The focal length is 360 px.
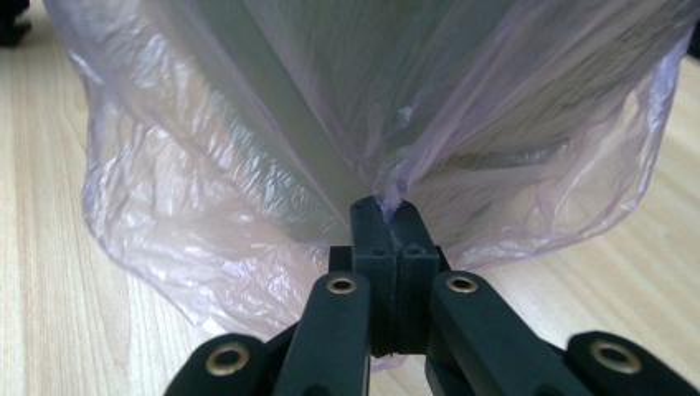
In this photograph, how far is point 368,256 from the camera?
0.08m

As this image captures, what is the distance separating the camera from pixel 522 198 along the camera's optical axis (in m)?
0.19

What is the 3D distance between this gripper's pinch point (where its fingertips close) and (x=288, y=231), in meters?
0.09

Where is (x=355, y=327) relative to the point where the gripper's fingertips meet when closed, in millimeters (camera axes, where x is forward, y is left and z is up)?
(-53, 8, -15)

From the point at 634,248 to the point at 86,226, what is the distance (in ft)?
1.03

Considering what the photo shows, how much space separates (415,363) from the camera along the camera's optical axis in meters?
0.17

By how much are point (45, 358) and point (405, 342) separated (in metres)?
0.18

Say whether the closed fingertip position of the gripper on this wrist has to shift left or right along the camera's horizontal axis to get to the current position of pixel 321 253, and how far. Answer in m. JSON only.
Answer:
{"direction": "left", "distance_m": 0.023}

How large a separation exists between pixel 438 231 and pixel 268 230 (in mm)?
90

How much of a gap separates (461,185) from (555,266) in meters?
0.08

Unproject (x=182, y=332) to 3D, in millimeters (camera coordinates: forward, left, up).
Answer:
(171, 80, -64)

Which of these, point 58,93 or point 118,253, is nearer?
point 118,253

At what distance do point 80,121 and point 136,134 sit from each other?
0.07m

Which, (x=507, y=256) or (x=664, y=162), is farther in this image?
(x=664, y=162)

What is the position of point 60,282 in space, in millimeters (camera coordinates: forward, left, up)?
(184, 149, -44)

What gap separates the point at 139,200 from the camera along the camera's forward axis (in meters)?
0.21

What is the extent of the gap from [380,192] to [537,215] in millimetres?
133

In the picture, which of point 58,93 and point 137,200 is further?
point 58,93

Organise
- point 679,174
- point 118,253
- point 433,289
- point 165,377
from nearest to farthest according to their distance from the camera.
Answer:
1. point 433,289
2. point 165,377
3. point 118,253
4. point 679,174

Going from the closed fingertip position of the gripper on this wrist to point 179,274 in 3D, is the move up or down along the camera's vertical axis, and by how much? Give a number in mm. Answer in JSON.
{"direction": "down", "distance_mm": 34}

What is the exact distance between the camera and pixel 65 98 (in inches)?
10.38

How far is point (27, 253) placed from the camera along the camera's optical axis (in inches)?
7.56

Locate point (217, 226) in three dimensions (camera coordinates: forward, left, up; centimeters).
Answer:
(19.6, 7.2, -1.6)

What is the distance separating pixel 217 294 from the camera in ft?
0.60

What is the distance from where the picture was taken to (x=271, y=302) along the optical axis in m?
0.18

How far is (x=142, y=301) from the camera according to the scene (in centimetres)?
17.9

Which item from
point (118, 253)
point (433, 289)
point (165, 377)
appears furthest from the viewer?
point (118, 253)
